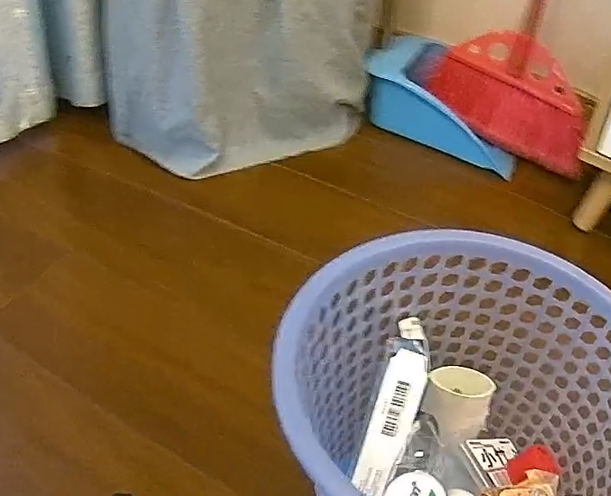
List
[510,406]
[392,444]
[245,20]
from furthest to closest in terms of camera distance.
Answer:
[245,20] > [510,406] > [392,444]

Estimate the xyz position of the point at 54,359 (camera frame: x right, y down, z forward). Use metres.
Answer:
(-0.247, 0.099, 0.568)

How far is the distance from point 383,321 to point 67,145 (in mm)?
635

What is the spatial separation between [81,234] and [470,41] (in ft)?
1.902

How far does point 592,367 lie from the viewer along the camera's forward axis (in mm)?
379

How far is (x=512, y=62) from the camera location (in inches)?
31.70

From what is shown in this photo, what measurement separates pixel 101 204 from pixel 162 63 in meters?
0.190

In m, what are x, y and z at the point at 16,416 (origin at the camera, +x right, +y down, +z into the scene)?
(-0.270, 0.141, 0.513)

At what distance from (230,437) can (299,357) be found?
21.7 cm

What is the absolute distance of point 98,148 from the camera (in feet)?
2.800

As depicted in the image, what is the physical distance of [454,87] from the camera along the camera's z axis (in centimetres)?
85.2

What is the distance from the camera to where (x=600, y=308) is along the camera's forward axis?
0.358m

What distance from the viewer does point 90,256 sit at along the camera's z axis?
0.680 m

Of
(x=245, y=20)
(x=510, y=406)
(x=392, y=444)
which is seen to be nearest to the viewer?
(x=392, y=444)

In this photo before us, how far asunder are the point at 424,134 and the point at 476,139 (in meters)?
0.075

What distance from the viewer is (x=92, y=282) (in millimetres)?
649

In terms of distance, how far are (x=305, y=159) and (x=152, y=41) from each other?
0.262 m

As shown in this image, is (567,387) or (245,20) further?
(245,20)

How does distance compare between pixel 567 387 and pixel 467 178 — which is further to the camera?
pixel 467 178

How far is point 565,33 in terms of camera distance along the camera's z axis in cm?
81.6

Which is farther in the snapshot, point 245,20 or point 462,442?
point 245,20

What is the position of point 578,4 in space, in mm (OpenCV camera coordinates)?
(374, -371, 790)

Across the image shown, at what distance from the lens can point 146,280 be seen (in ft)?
2.148
